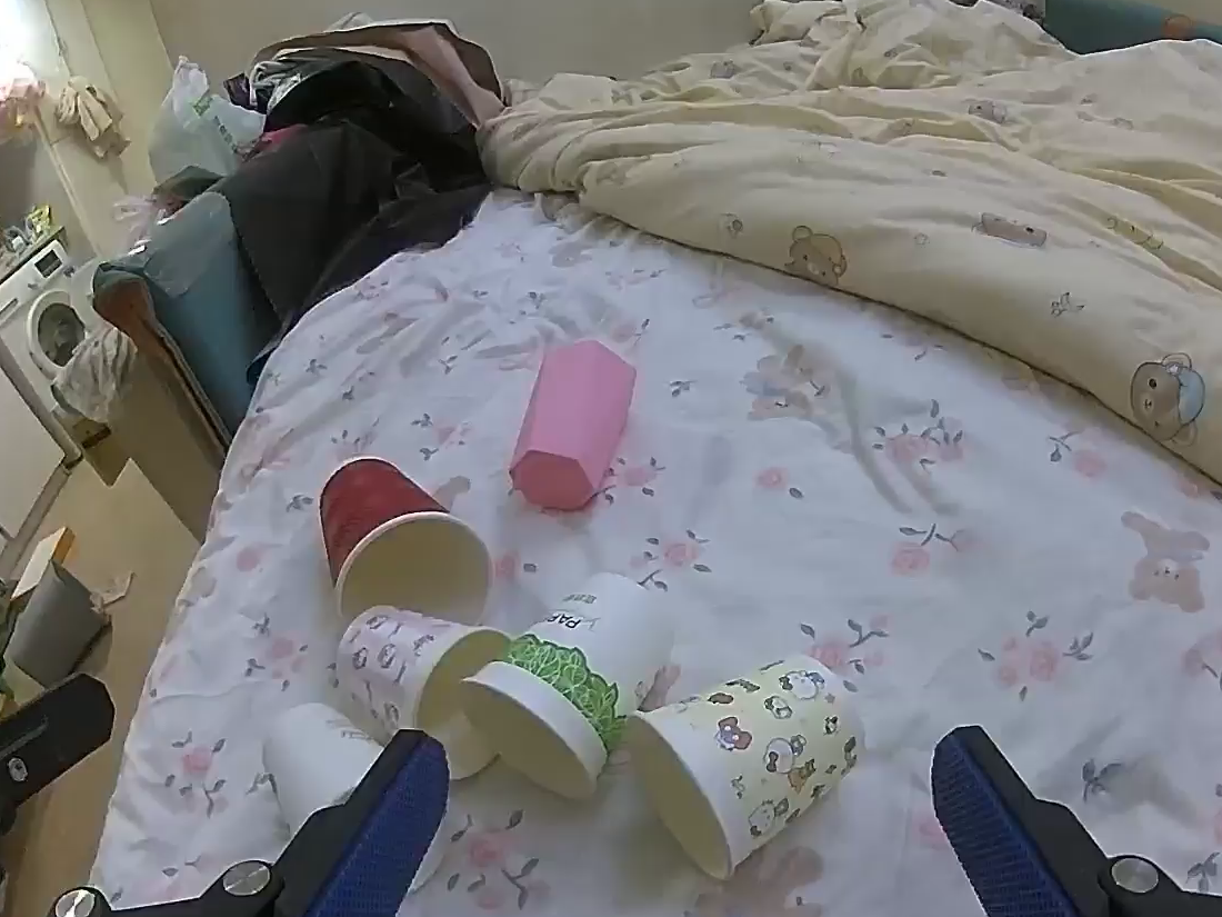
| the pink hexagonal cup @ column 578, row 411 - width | 2.3 in |
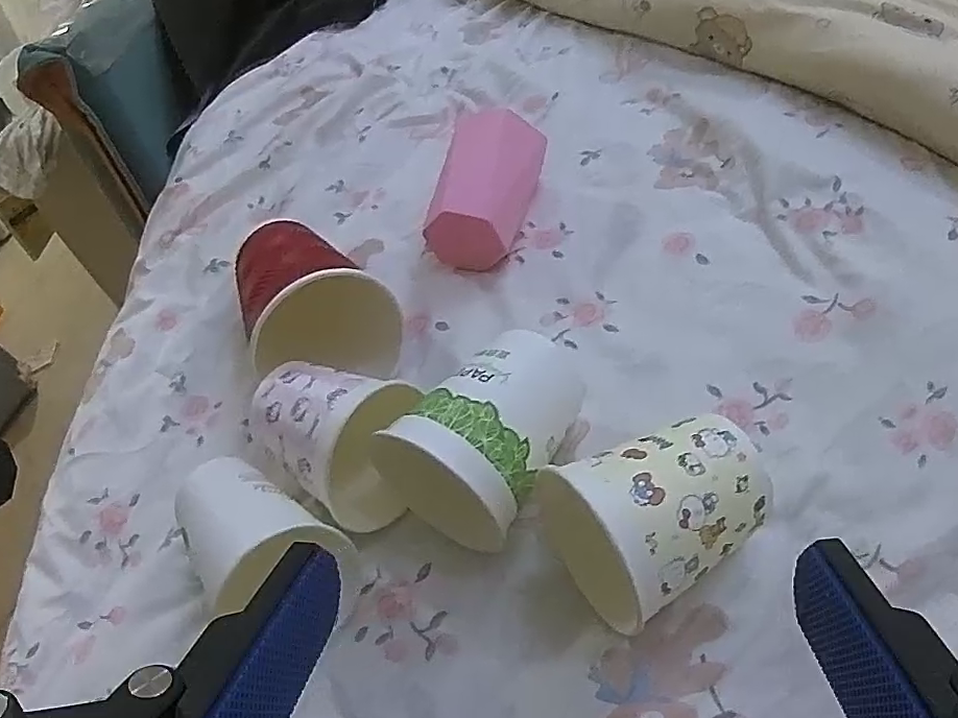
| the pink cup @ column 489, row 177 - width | 2.2 in |
